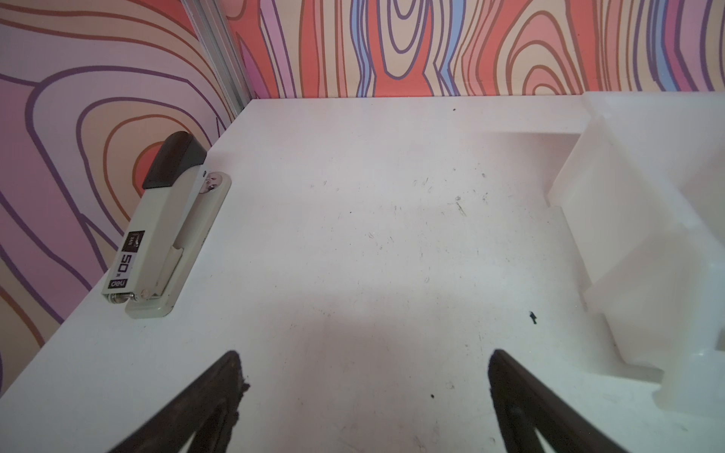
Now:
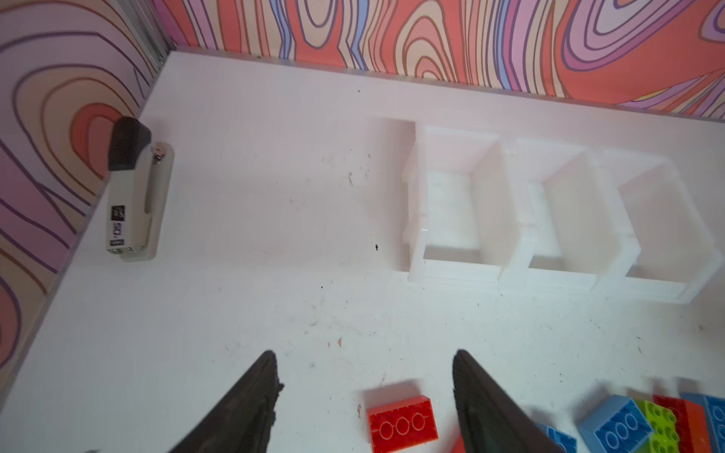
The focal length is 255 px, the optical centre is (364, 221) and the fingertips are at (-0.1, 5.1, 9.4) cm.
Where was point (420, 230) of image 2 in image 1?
[704, 266]
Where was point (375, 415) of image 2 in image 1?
out of view
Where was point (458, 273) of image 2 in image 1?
out of view
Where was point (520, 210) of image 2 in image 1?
out of view
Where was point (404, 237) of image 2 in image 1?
[592, 301]
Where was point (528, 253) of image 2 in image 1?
out of view
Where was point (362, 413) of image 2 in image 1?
out of view
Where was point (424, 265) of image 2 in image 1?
[712, 367]
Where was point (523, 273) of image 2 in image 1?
out of view
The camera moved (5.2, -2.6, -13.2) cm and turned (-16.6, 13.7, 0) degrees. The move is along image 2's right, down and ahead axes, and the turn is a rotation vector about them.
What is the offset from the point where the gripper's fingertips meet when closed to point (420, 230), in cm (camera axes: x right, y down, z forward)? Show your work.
Match in image 1: (704, 266)
Lens distortion: small
Without the rotation = (704, 266) rotated by (16.6, -13.7, 0) degrees = (573, 190)
Disparity in x = 573 − 420 = 153 px
Pixels from centre = 573 − 364 = 209 px
Depth = (focal length × move right − pixels from centre × move ahead) / disparity = (255 × 5.2 − 209 × (-13.2)) / 153 = (1326 − (-2758.8)) / 153 = 4084.8 / 153 = 26.7 cm
Right of the camera = (x − centre x) × depth / focal length = (420 − 364) × 26.7 / 255 = 5.9 cm
Down from the camera = (y − centre y) × depth / focal length = (230 − 221) × 26.7 / 255 = 0.9 cm
Offset = (right, down, depth) − fingertips = (5.9, 0.9, 26.7) − (-0.1, 5.1, 9.4) = (6.0, -4.2, 17.3) cm
Would closing now pinch that exact spot? no
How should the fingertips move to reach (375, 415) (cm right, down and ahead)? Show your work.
Match in image 1: out of view, so can't triangulate
Estimated depth ≈ 24.8 cm
Right of the camera ≈ 1.0 cm
Down from the camera ≈ 17.7 cm
Offset = (right, down, depth) − fingertips = (1.0, 17.7, 24.8) − (-0.1, 5.1, 9.4) = (1.1, 12.6, 15.4) cm
Would closing now pinch that exact spot? no
